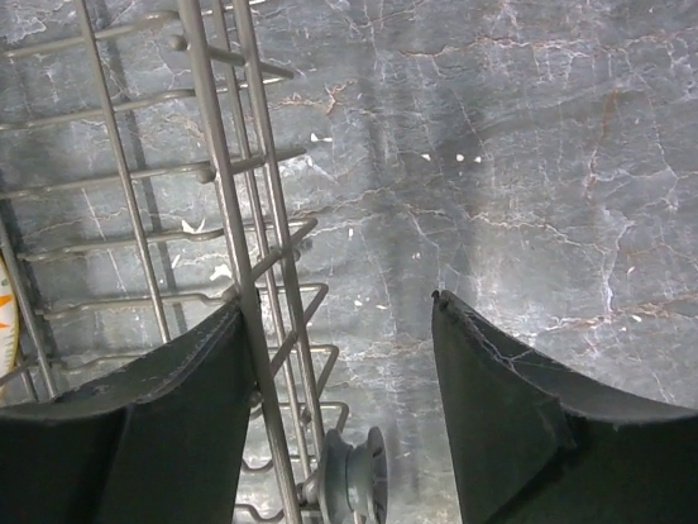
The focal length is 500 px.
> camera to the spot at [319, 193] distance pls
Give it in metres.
0.212
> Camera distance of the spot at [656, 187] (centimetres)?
19.2
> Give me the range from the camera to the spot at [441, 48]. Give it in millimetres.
189
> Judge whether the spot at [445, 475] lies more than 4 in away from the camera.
yes
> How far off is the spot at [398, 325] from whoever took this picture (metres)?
0.224
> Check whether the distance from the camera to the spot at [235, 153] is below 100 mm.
no
